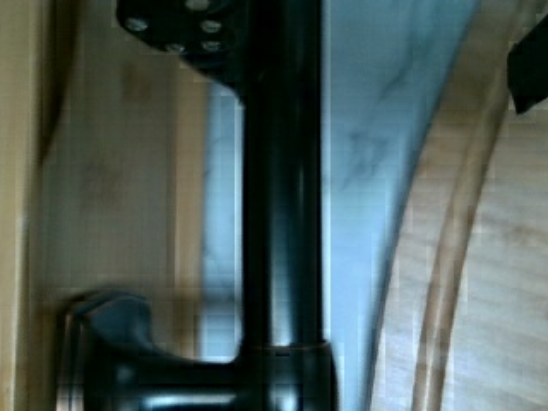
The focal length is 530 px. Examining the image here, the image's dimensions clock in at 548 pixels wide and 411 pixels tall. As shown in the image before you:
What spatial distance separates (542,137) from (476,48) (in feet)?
0.136

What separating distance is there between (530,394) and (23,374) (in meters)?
0.167

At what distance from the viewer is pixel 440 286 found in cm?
19.6

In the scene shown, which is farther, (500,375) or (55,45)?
(500,375)

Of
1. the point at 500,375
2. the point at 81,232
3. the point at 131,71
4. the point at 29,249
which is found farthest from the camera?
the point at 500,375

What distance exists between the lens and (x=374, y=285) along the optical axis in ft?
0.697

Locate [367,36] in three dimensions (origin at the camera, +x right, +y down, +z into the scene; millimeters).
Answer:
(40, -72, 224)

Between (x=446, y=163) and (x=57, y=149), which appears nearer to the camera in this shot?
(x=57, y=149)

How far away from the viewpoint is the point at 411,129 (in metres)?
0.218

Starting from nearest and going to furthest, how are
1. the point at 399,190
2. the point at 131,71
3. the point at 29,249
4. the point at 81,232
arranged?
the point at 29,249 → the point at 81,232 → the point at 131,71 → the point at 399,190

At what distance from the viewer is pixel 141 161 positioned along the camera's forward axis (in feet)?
0.551

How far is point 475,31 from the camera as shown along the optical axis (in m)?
0.202

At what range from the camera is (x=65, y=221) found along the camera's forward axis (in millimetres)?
119

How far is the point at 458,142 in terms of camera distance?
0.199m

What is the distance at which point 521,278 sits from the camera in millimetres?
192

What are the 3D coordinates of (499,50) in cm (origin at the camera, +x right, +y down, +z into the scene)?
(8.5, -5.9, 20.0)

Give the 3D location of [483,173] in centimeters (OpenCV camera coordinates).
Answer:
(7.8, -1.2, 19.7)

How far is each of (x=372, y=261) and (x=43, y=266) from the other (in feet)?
0.449

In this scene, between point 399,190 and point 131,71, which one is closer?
point 131,71

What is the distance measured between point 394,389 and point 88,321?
12.1 cm

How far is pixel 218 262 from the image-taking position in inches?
8.59

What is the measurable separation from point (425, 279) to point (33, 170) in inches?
5.65

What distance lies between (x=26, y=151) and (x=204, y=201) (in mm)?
120
